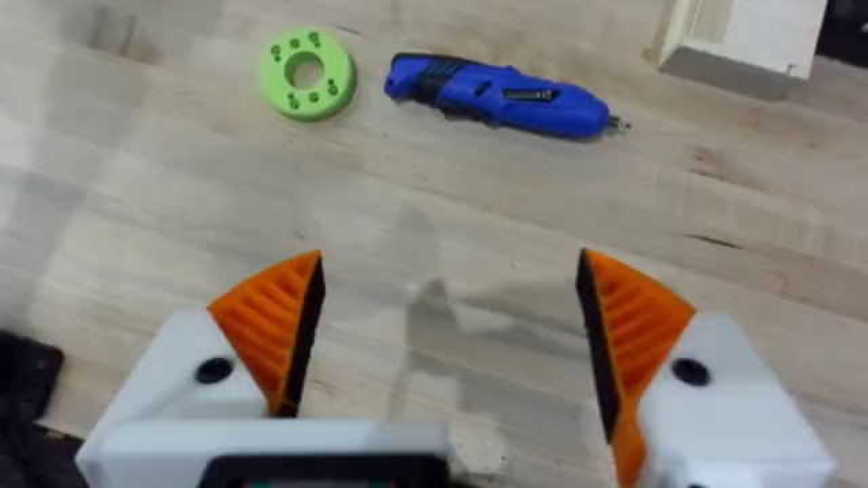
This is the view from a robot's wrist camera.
<question>The rigid blue screwdriver length?</question>
<answer>From one end to the other, the rigid blue screwdriver is roughly 0.221 m.</answer>
<question>Looking at the picture, what's the actual width of the rigid blue screwdriver?</question>
<answer>The rigid blue screwdriver has a width of 0.051 m.</answer>
<question>How far does the rigid blue screwdriver lie from the point of view of this shot?</question>
<answer>The camera is separated from the rigid blue screwdriver by 0.440 m.</answer>
